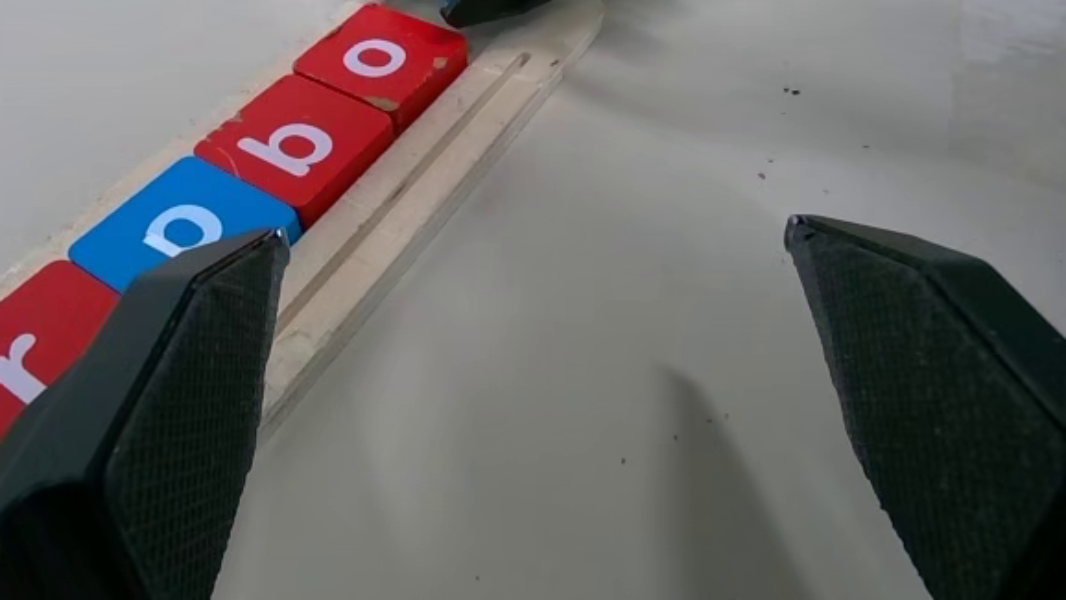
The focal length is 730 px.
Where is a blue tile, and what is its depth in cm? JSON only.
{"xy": [194, 205], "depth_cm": 14.2}
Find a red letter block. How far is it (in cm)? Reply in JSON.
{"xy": [388, 58], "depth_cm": 17.4}
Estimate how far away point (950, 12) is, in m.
0.199
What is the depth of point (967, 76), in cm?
18.1
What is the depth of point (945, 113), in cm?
17.1
